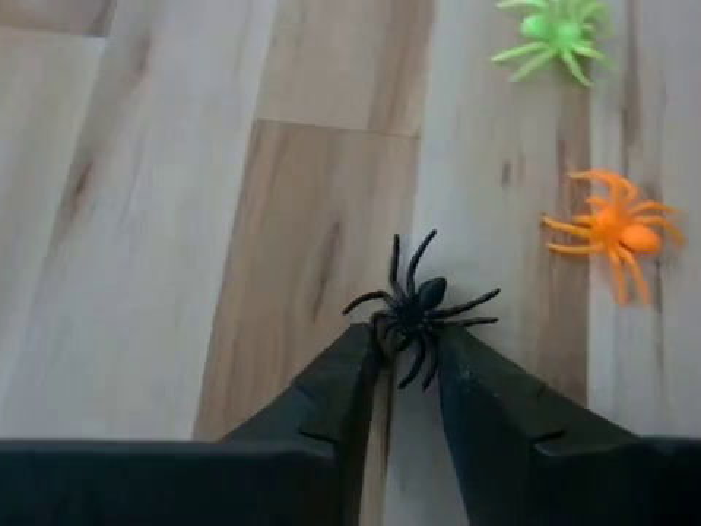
If the photo were read like a map with north at the top, which of the orange spider at (x=617, y=231) or the light green spider trinket at (x=558, y=29) would be further south?
The orange spider
From the camera's view, to sweep the orange spider at (x=617, y=231) away from the gripper, do you sweep to the right?
Yes
If the image centre were the origin and the x-axis pointed left, would the light green spider trinket at (x=558, y=29)'s x value be negative or positive?
Negative
Answer true or false: in the wrist camera view, the gripper is to the left of the orange spider at (x=617, y=231).
True
If this photo were flipped upside down, would the orange spider at (x=617, y=231) appear below the light green spider trinket at (x=558, y=29)?
No
